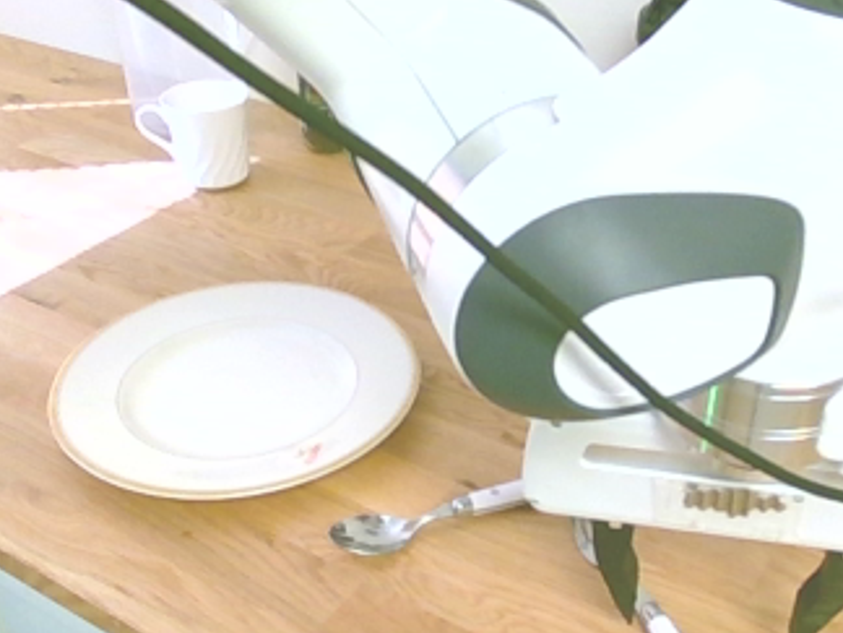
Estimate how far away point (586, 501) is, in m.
0.469
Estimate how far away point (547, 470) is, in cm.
46.0
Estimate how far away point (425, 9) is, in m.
0.346
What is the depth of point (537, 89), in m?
0.316
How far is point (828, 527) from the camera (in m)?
0.442
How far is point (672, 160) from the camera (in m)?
0.285
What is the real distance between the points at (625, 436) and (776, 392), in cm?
8.4
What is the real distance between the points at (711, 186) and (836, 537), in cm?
21.7
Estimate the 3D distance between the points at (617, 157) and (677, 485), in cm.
19.8
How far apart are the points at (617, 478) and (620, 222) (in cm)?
19.2
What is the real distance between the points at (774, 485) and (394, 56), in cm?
23.2
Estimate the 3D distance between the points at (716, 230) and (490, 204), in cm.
6.4
